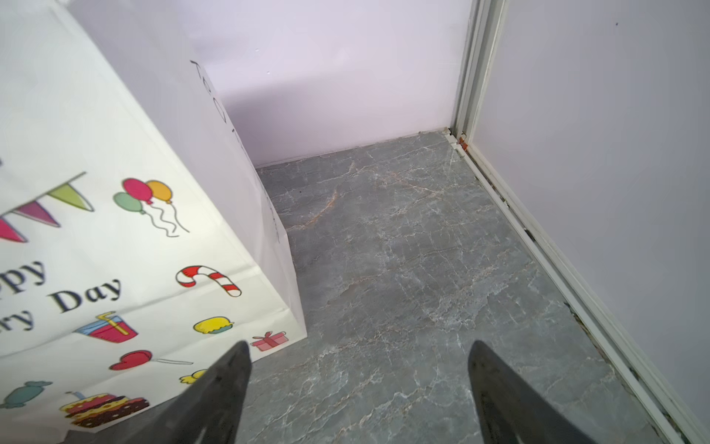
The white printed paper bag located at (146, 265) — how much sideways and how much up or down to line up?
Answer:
left: 0.115 m, then up: 0.005 m
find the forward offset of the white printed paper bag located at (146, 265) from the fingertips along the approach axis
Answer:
around 0.046 m
